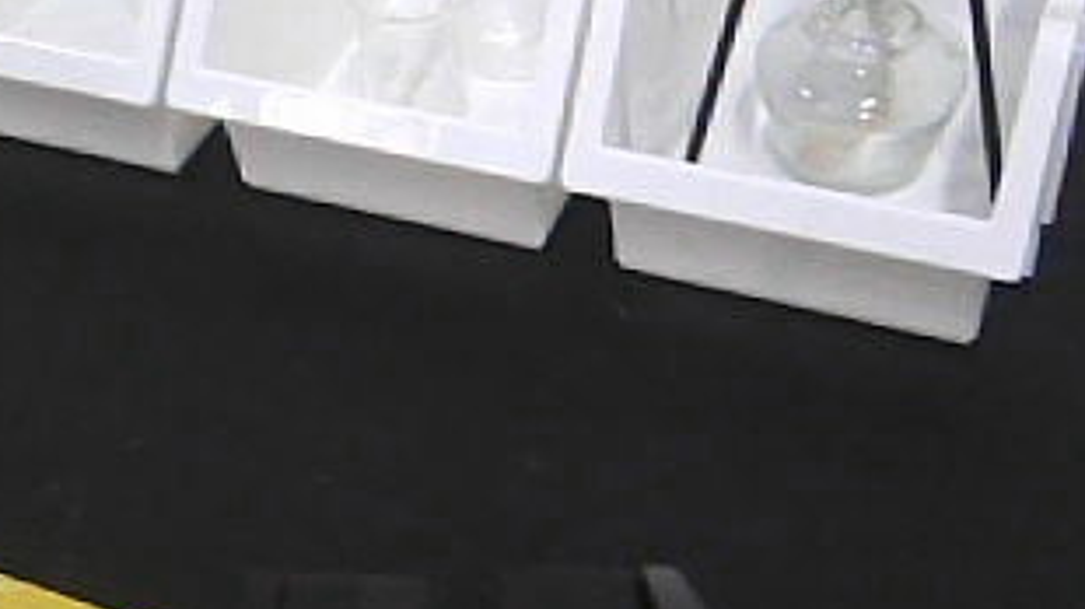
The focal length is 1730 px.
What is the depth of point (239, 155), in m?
0.682
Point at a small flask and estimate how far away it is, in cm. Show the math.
Location: (859, 82)
Opposite edges: (795, 15), (939, 132)
Span in pixels = sqrt((939 - 795)**2 + (132 - 15)**2) = 186 px
Actual span ~ 7.1 cm
Distance = focal length * actual span / span in pixels = 1730 * 7.1 / 186 = 66.0 cm
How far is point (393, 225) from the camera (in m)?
0.672
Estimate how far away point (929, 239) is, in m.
0.553
